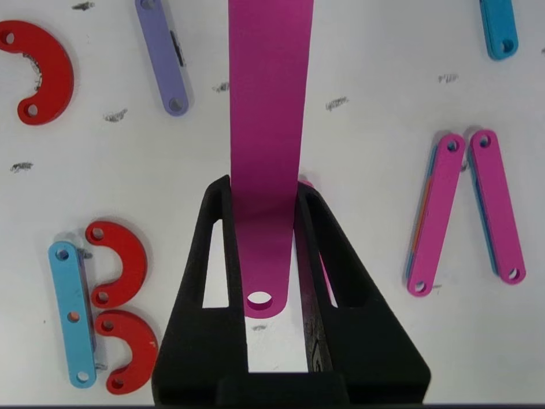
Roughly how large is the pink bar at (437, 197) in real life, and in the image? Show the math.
Real span ≈ 13.0 cm
Opposite edges: (415, 296), (453, 133)
Span in the image = sqrt((453 - 415)^2 + (296 - 133)^2) = 167 px
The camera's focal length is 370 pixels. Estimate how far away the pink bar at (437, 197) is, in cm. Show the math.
Depth = focal length * real span / span in the image = 370 * 13.0 / 167 = 28.8 cm
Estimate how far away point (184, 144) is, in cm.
28.0
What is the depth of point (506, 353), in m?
0.323
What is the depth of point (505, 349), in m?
0.322
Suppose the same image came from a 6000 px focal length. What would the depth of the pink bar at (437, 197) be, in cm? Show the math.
Depth = focal length * real span / span in the image = 6000 * 13.0 / 167 = 467.1 cm
